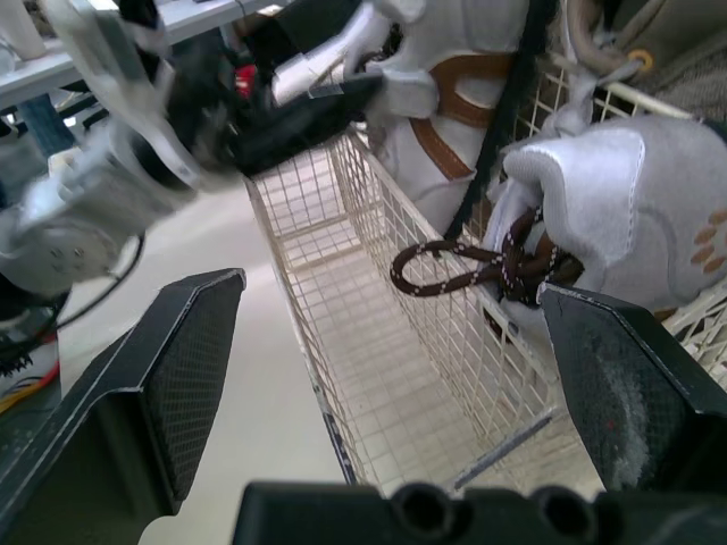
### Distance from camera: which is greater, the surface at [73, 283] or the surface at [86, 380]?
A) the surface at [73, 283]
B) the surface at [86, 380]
A

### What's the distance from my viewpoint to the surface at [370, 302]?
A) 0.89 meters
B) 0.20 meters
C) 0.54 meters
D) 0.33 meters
D

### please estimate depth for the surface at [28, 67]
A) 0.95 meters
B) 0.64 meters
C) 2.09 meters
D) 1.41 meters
A

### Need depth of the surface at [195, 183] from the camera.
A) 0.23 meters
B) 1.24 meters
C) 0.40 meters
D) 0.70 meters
A

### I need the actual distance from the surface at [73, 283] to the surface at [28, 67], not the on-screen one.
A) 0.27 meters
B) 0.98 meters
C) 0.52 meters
B

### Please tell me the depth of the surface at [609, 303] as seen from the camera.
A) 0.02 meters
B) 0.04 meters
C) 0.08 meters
C

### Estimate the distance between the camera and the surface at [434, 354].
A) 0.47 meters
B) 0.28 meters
B

